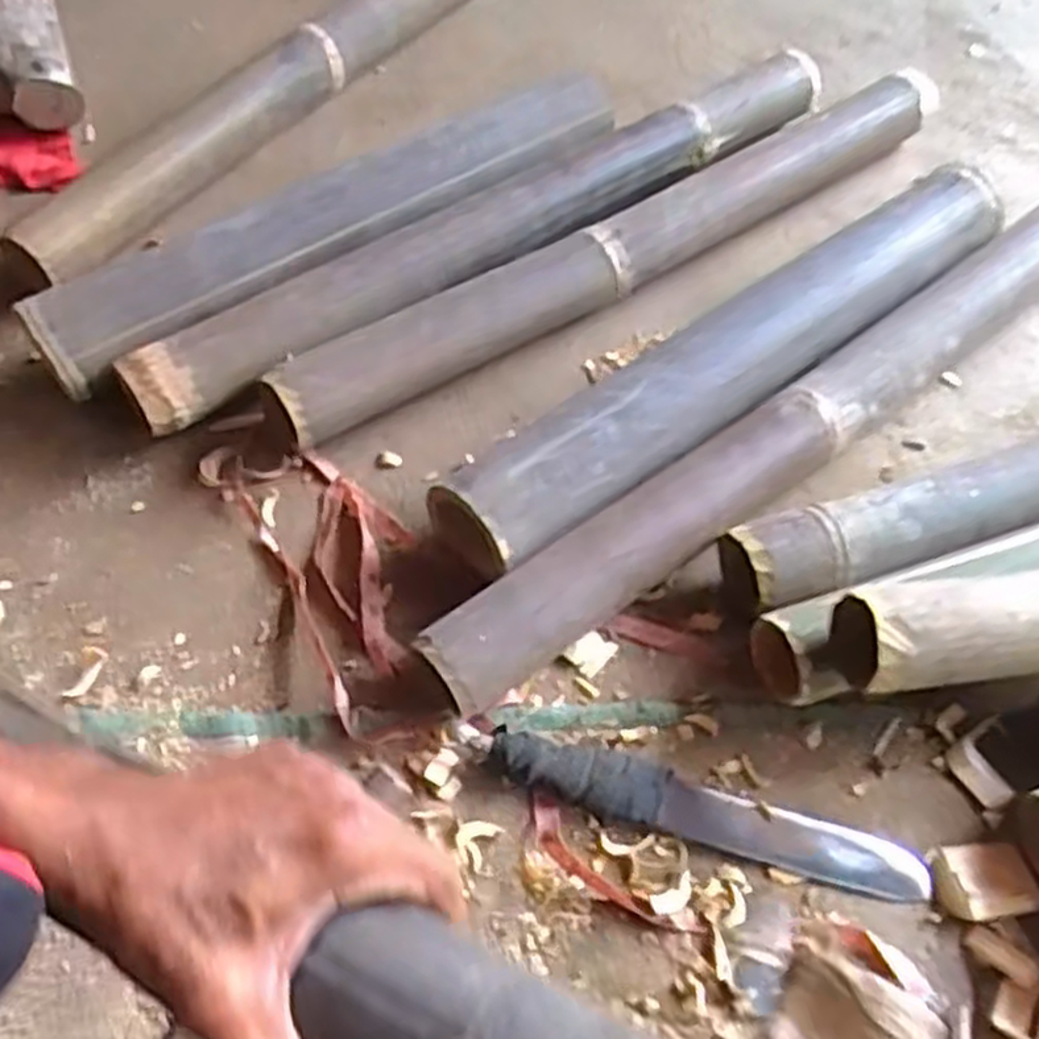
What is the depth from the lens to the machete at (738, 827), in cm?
55.2
